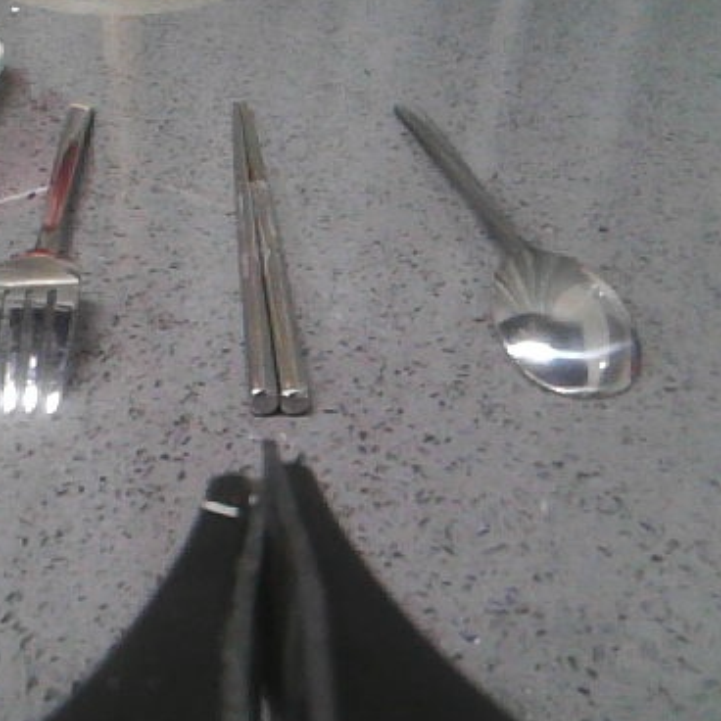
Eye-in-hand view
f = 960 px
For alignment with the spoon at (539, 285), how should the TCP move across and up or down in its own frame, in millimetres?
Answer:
Right by 79 mm, down by 27 mm.
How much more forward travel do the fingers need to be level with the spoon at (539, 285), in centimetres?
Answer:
16.1 cm.
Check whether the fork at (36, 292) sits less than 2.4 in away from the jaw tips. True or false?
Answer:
False.
